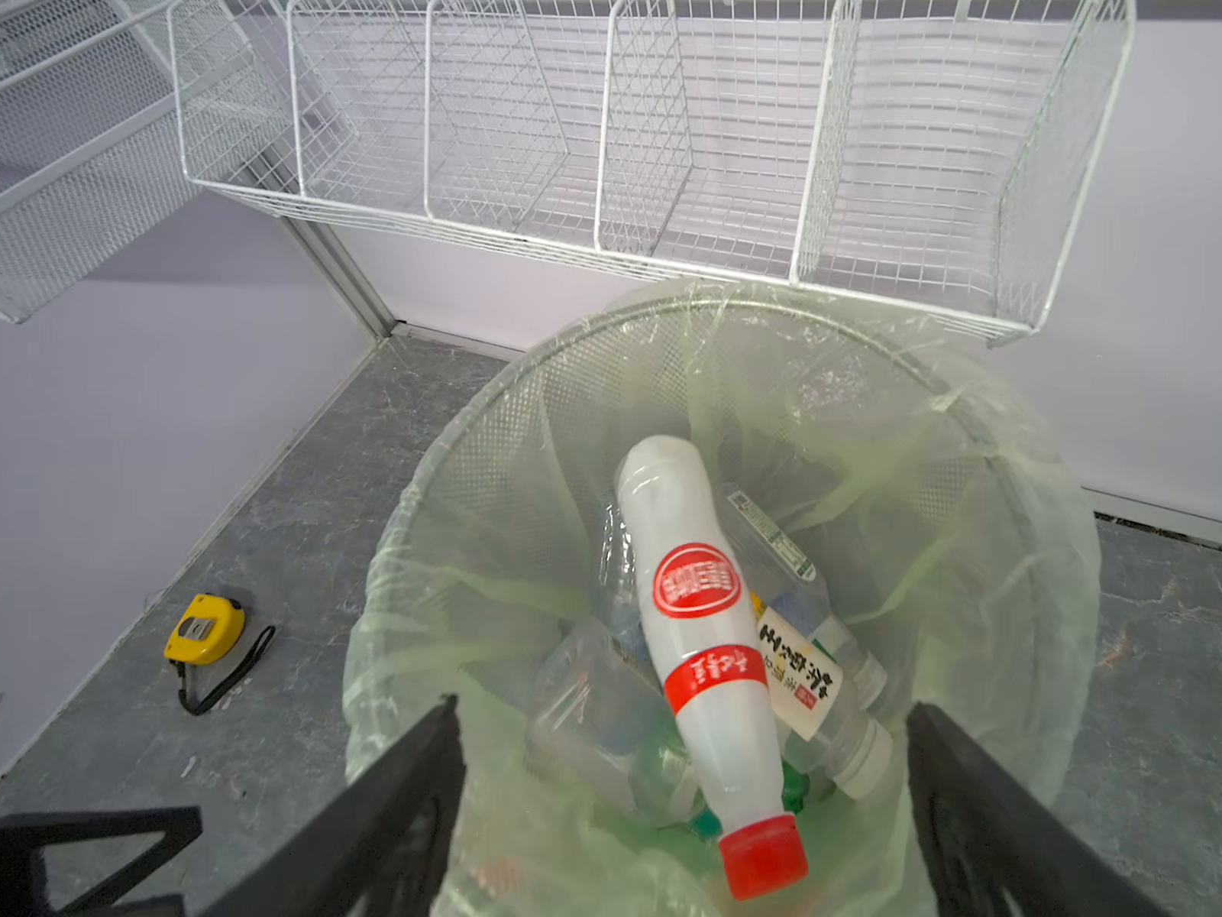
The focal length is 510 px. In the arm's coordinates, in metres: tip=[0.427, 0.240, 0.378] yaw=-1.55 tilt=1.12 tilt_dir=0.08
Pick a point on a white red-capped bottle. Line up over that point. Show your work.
White red-capped bottle: pixel (703, 636)
Spot straight below the gripper: (730, 805)
Gap right in the image ≈ -0.008 m
Gap up in the image ≈ 0.053 m
Image right, in the arm's axes = (cos(yaw), sin(yaw)) = (cos(-1.55), sin(-1.55)) = (0.021, -1.000)
Image up, in the arm's axes = (-sin(yaw), cos(yaw)) = (1.000, 0.021)
Move = gap right * image right + gap up * image up = -0.008 * (0.021, -1.000) + 0.053 * (1.000, 0.021) = (0.053, 0.009) m
Target = tip + move = (0.427, 0.240) + (0.053, 0.009) = (0.480, 0.249) m
Distance to move = sqrt(0.053^2 + 0.009^2) = 0.054 m
Lined up before the move (within 0.02 m)? 0.054 >= 0.02, so no
